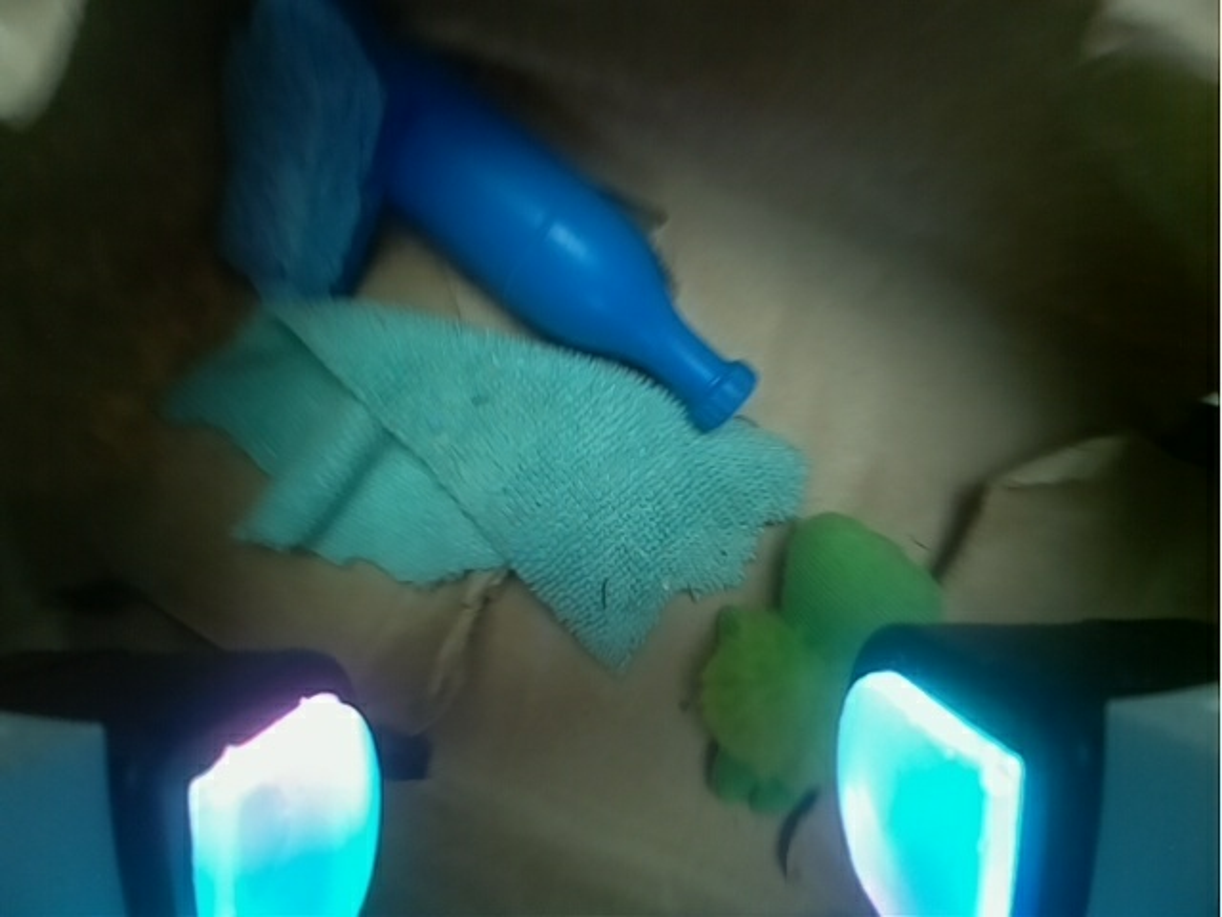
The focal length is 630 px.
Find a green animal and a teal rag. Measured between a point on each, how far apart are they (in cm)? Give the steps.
Green animal: at (774, 679), depth ~ 13.8 cm
Teal rag: at (430, 449), depth ~ 15.2 cm
Offset across the image ~ 9.4 cm
Depth offset = 15.2 - 13.8 = 1.4 cm
Straight-line distance = sqrt(offset across the image**2 + depth offset**2) = sqrt(9.4**2 + 1.4**2) = 9.5 cm
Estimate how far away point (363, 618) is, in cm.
15.4
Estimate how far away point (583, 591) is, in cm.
15.1
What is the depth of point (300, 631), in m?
0.155
